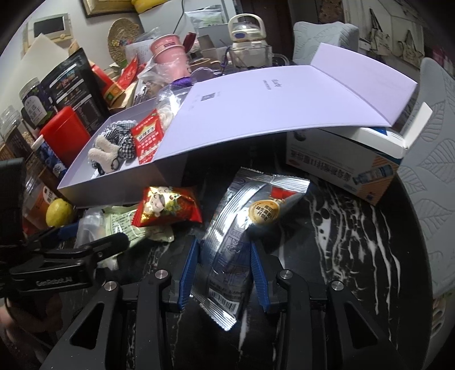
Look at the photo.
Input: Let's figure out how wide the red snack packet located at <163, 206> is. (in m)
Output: 0.035 m.
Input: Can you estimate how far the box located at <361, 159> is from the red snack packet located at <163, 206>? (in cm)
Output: 18.4 cm.
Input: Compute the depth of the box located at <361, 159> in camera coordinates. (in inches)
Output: 4.7 in.
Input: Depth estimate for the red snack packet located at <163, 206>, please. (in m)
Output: 0.152 m.
